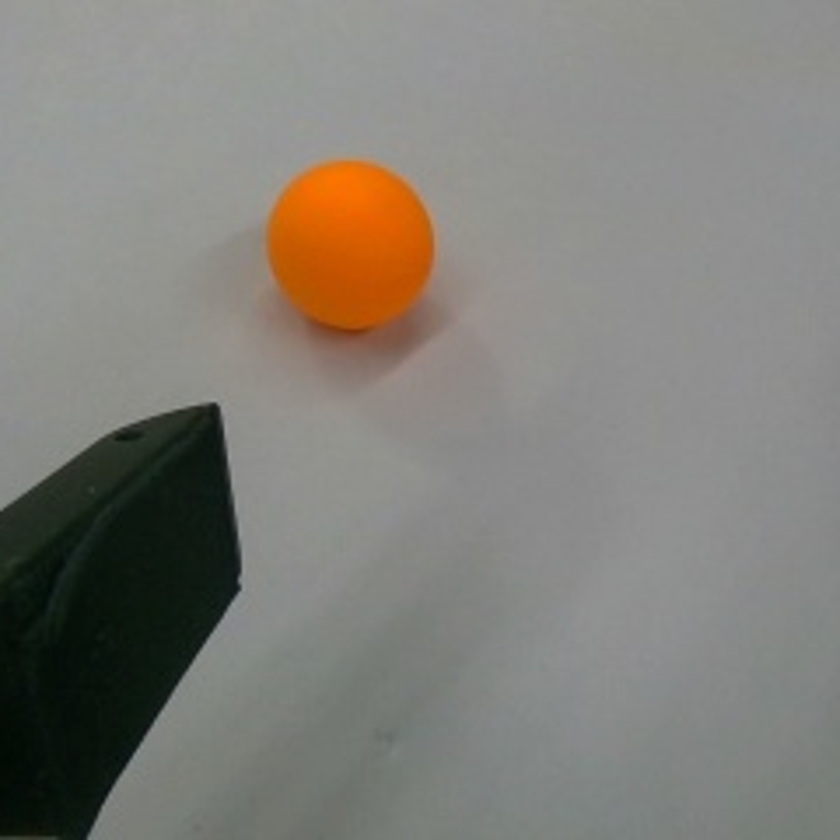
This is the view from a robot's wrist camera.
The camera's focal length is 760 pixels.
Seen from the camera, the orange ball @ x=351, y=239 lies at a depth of 6.9 in.
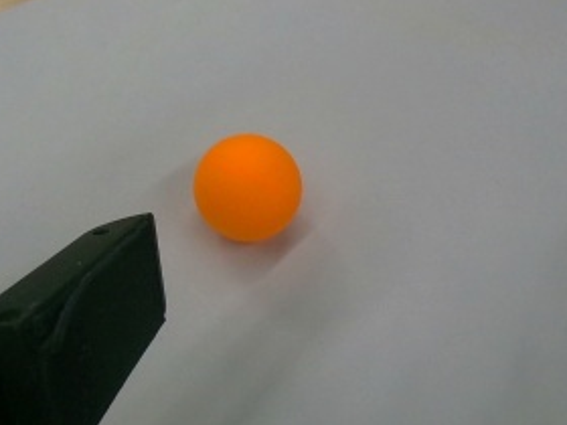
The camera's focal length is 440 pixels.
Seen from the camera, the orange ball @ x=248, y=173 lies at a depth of 6.1 in.
